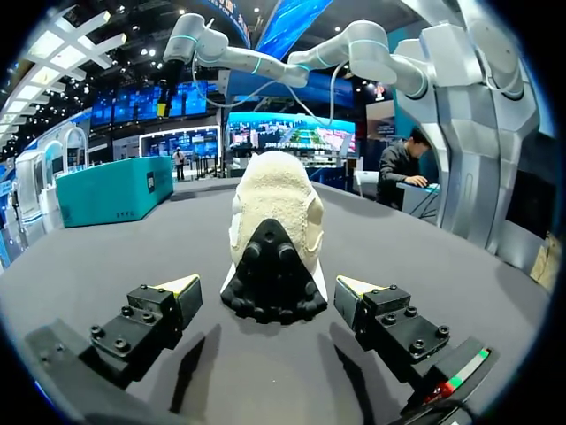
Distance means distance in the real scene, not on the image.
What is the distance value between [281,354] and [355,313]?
6.2 centimetres

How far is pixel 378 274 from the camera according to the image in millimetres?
179

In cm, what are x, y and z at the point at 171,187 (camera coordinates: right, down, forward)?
(-40.1, -9.4, 62.5)

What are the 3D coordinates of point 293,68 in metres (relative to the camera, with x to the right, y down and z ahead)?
(0.066, -0.589, 0.603)

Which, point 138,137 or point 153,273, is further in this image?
point 138,137

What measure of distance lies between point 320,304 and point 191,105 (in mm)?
5964

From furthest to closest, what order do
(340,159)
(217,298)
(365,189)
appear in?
(340,159) → (365,189) → (217,298)

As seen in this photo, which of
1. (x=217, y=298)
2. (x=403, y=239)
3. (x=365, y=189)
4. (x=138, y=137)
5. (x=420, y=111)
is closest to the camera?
(x=217, y=298)

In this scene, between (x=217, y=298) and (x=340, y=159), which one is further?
(x=340, y=159)

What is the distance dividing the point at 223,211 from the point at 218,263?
21.8 centimetres

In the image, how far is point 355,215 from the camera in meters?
0.37

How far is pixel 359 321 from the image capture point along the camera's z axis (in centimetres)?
7.1

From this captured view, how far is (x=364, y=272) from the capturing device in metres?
0.18

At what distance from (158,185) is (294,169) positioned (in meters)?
0.52

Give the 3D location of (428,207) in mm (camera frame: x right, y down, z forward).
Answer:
(893, -26, 839)

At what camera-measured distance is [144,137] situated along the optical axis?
4.42 metres

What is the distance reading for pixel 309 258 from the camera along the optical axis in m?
0.12

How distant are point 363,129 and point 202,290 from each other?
5.22m

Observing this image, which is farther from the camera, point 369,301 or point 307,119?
point 307,119

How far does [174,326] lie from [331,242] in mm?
232

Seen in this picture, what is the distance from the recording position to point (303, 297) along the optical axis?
0.413ft

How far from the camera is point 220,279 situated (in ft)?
0.59

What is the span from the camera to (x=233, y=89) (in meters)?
2.03
